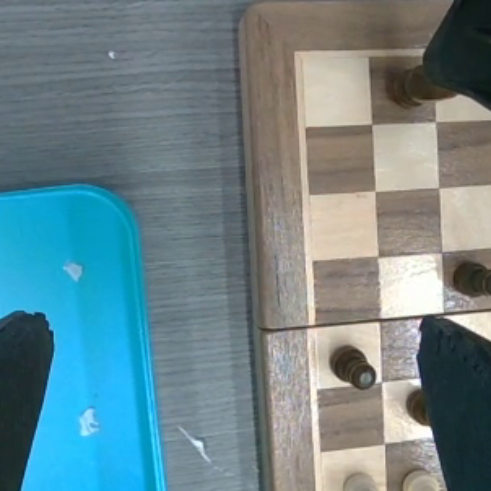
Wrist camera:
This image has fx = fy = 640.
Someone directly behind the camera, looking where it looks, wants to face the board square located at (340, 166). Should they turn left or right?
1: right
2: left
1
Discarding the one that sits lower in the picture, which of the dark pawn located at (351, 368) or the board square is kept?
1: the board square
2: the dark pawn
1
